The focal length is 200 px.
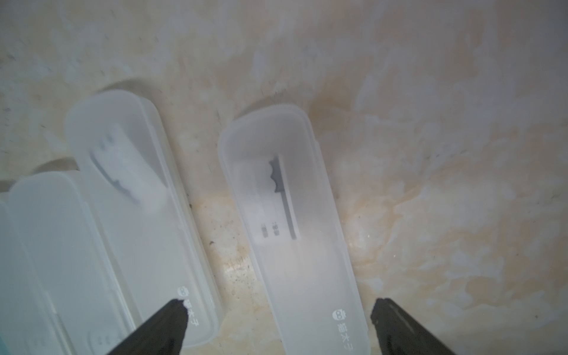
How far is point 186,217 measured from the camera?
6.88 inches

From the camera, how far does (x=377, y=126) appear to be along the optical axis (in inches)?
5.91

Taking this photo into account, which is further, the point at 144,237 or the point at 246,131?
the point at 144,237

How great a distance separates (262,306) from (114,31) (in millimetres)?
250

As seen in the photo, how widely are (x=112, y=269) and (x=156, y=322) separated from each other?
16.3 centimetres

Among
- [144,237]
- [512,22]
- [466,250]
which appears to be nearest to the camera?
[512,22]

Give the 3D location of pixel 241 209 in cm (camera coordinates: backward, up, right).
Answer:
(-17.2, -1.9, -3.4)

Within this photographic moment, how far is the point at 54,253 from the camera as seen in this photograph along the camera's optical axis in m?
0.190

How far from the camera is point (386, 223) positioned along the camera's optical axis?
0.163 m

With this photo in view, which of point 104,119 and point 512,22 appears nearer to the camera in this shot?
point 512,22

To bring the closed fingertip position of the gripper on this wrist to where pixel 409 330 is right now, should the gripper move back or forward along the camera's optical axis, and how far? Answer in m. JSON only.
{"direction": "back", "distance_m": 0.026}

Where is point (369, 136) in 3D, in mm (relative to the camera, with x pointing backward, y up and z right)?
(-152, 36, 68)

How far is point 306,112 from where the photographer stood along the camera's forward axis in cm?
15.3

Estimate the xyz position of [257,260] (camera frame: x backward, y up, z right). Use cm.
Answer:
(-18.0, -6.3, -2.1)

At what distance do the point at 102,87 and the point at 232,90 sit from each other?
0.113 metres

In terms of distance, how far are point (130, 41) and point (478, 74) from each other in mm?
259

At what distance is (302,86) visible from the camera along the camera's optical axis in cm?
15.0

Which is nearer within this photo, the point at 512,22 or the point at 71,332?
the point at 512,22

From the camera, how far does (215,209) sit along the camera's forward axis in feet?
0.576

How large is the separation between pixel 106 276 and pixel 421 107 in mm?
304

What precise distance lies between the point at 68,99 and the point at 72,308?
7.48 inches

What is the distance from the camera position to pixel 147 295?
0.192 meters

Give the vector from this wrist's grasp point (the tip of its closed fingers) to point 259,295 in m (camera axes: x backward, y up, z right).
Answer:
(-0.091, -0.045, -0.020)

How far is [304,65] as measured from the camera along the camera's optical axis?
14.8 centimetres

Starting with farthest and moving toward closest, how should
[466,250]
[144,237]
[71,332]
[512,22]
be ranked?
[71,332], [144,237], [466,250], [512,22]

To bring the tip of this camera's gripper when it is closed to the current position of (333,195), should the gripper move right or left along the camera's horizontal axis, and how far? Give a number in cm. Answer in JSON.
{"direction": "right", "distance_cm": 4.2}

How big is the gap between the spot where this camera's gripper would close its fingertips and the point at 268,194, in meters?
0.085
